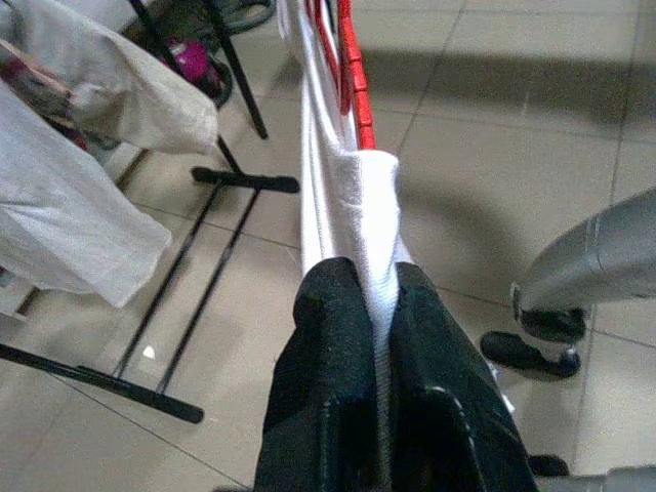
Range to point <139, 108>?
70.6 cm
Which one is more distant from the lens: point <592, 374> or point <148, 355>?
point <148, 355>
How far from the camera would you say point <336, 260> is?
8.2 cm
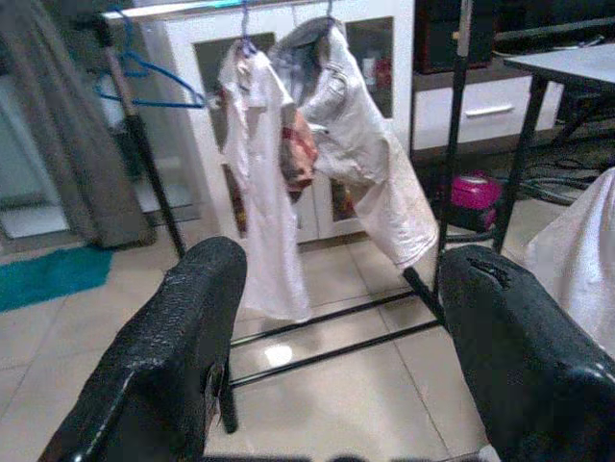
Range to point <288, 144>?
71.4 cm
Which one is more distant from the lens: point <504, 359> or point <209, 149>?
point <209, 149>
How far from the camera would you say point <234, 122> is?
77.9 cm
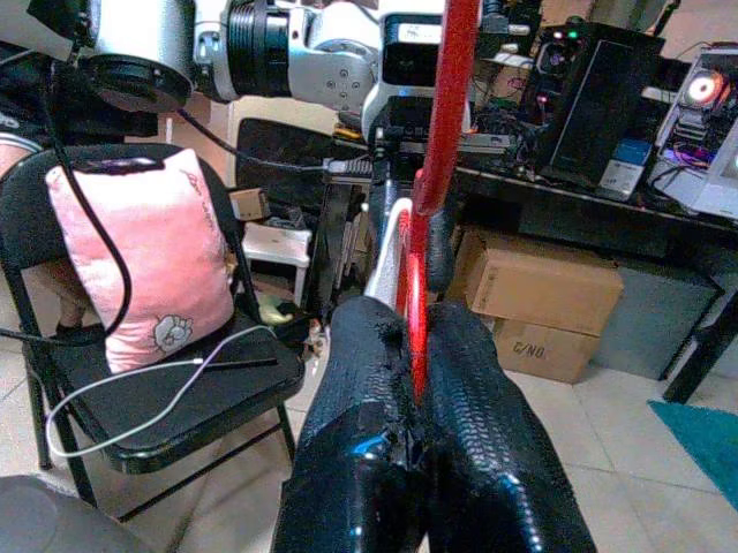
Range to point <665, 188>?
137.6 cm
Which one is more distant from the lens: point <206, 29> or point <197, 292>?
point <197, 292>
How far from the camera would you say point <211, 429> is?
79.7 cm
